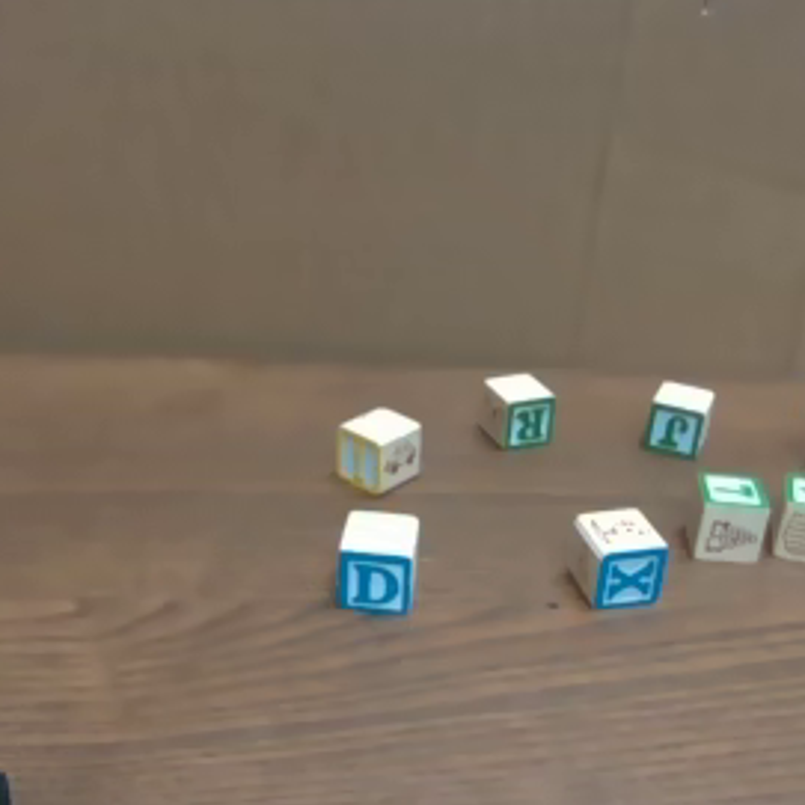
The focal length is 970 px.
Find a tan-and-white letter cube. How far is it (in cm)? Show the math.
Location: (378, 438)
Edge pixels: (337, 451), (420, 451)
Size in the image = 420 - 337 = 83 px
Real size ≈ 4.1 cm
Depth = focal length · real size / size in the image = 970 · 4.1 / 83 = 47.9 cm
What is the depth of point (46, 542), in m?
0.42
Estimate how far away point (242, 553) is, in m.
0.43
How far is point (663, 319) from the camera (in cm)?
63.1
